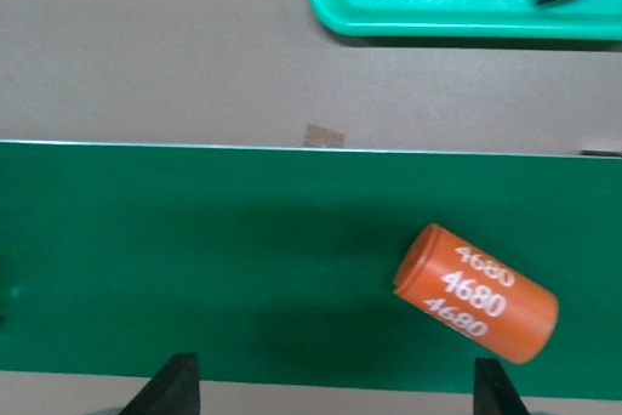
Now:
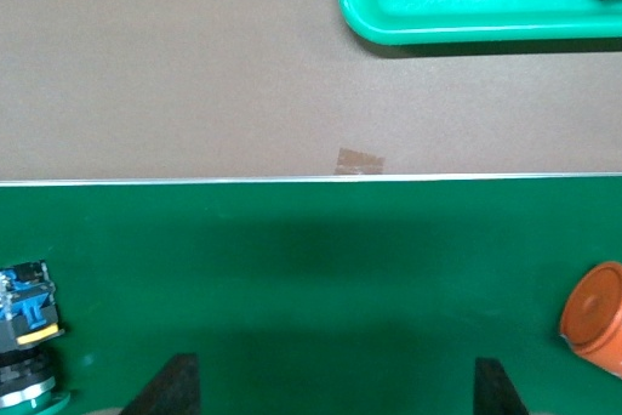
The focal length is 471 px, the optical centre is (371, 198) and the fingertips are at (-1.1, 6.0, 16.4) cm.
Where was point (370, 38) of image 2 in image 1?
[333, 28]
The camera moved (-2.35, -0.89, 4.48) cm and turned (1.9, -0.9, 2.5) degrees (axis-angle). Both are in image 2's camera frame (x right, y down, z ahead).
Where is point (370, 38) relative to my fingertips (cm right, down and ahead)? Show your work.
In image 1: (333, 28)
Lens distortion: small
With the camera's turn undone = (333, 28) rotated by (-1.9, 0.9, -2.5) degrees = (334, 47)
Shift in x = 334 - 370 = -36 px
Pixels from centre = 334 - 371 = -37 px
Depth = (focal length · move right - pixels from centre · move ahead) / shift = (471 · (-2.35) - (-37) · 4.48) / (-36) = (-1106.85 - (-165.76)) / (-36) = -941.09 / (-36) = 26.1 cm
Right of the camera = (x - centre x) · depth / focal length = (370 - 371) · 26.1 / 471 = -0.1 cm
Down from the camera = (y - centre y) · depth / focal length = (38 - 198) · 26.1 / 471 = -8.9 cm
Offset = (right, down, depth) - fingertips = (-0.1, -8.9, 26.1) - (-1.1, 6.0, 16.4) = (1.0, -14.9, 9.7) cm
Would closing now pinch that exact spot? no
